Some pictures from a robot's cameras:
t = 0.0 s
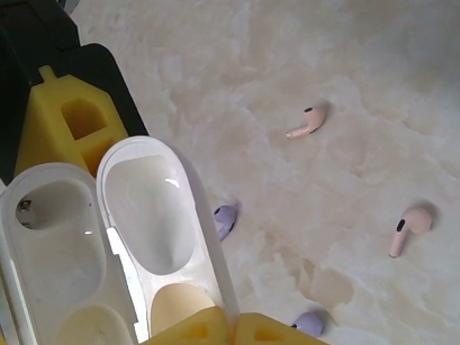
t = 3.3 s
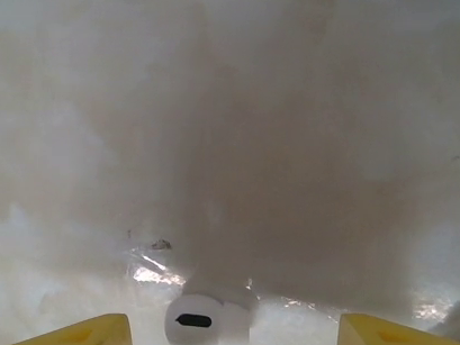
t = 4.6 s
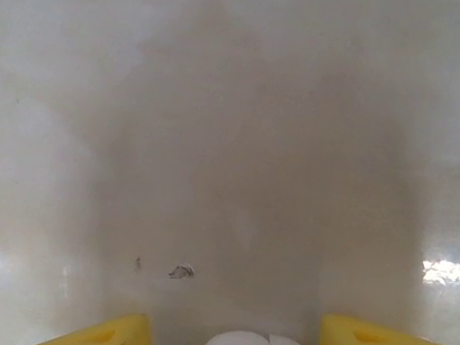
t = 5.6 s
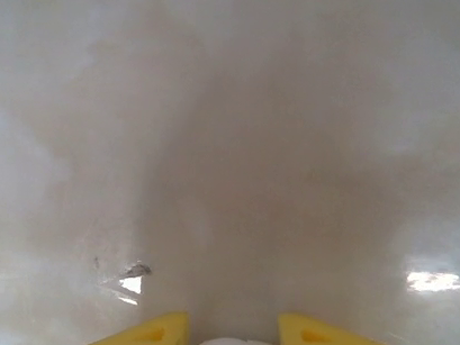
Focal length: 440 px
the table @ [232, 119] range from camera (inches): 3.4
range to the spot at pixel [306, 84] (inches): 3.3
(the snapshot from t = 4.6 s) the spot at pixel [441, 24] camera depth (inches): 3.0
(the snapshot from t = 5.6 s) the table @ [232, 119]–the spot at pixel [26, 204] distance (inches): 1.9
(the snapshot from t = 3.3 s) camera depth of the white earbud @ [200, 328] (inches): 4.3
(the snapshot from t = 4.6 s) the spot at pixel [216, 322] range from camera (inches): 3.8
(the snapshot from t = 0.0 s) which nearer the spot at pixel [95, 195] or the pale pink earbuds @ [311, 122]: spot at pixel [95, 195]
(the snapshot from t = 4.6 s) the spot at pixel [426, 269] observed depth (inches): 3.5
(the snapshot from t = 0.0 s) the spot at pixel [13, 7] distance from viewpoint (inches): 4.4
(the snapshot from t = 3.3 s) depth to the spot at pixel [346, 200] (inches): 4.3
